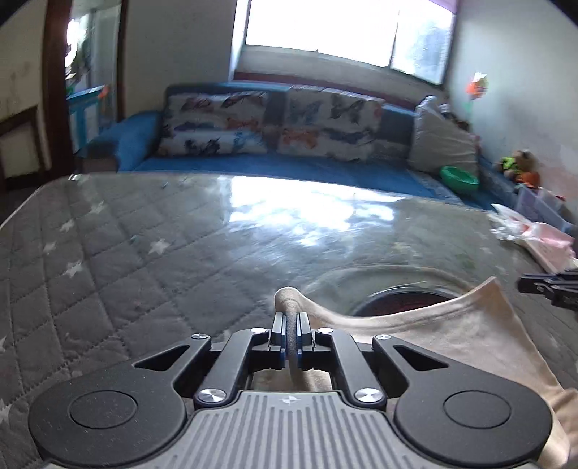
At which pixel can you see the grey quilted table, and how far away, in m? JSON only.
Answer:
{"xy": [126, 270], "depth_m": 0.223}

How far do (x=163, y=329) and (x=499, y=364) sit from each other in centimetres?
30.5

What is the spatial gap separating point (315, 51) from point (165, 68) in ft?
4.464

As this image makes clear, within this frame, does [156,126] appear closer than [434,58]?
Yes

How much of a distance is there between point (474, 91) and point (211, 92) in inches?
78.31

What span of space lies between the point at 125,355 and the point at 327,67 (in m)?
2.455

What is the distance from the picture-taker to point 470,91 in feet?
4.916

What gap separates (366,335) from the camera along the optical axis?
0.203m

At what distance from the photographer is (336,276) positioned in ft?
0.848

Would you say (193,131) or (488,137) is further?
(488,137)

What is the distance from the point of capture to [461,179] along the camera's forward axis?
1.473 m

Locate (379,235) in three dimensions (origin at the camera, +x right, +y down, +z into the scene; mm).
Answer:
(112, -23, 326)

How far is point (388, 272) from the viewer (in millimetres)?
275

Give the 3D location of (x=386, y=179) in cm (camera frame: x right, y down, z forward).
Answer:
(52.6, -40.8, 137.5)

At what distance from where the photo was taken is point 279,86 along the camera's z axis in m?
1.456

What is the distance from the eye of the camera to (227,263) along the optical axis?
9.93 inches

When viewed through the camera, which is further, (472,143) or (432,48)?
(432,48)

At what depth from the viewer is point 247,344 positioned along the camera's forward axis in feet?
0.303
